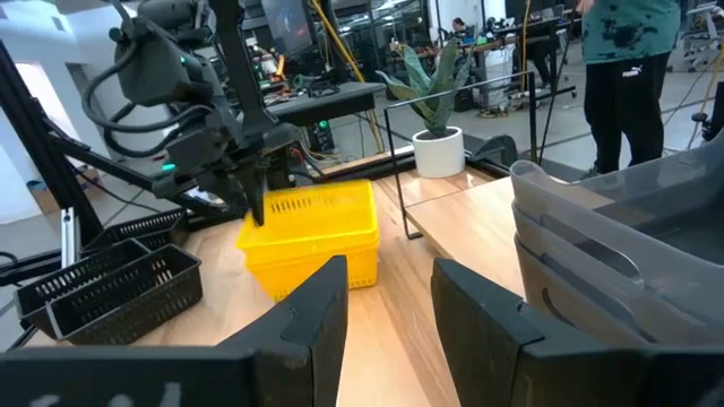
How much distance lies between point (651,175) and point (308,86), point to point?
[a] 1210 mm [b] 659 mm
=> a
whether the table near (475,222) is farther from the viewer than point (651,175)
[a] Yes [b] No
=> a
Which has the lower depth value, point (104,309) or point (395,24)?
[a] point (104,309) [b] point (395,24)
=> a
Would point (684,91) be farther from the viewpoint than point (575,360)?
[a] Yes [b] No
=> a
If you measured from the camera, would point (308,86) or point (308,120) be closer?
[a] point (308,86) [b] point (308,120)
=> b
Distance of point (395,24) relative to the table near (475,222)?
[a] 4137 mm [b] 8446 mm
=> a
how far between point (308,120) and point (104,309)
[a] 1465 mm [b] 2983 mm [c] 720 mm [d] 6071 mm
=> c
